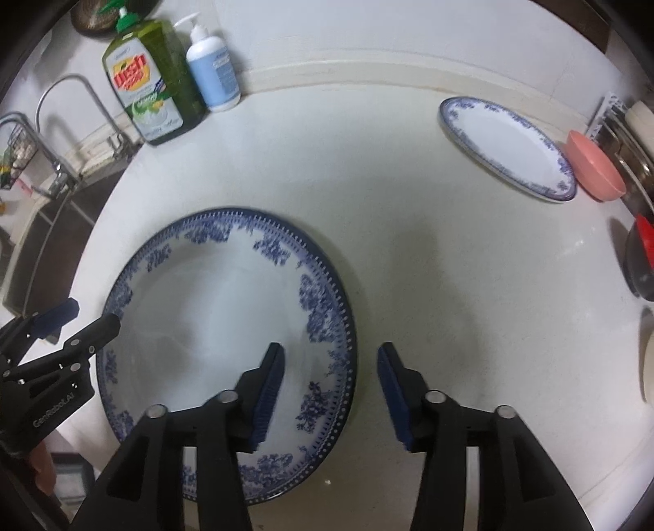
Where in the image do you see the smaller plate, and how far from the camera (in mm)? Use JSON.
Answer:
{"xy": [507, 143], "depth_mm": 238}

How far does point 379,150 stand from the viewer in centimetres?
23.1

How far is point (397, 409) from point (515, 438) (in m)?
0.045

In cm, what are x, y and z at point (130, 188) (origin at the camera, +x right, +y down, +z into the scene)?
(-28.6, -13.3, 25.8)

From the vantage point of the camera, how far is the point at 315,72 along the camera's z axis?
0.964ft

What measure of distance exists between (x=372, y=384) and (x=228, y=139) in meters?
0.314

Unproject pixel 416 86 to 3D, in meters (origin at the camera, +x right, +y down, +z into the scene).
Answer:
(0.137, -0.310, 0.297)

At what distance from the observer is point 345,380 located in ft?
0.413

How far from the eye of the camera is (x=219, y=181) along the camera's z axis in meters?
0.232

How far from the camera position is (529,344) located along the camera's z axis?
14.5 cm

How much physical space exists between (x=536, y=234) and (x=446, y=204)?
102 mm

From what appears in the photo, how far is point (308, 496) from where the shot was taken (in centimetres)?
11.8

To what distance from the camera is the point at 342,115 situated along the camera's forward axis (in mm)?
264

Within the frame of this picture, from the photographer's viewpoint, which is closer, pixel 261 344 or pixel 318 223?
pixel 261 344

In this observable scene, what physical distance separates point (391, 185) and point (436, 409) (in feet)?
0.627

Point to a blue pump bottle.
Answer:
(213,69)

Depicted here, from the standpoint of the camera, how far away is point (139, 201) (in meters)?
0.240

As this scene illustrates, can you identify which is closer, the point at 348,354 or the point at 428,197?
the point at 348,354

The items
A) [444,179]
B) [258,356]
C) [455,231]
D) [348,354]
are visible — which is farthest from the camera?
[444,179]
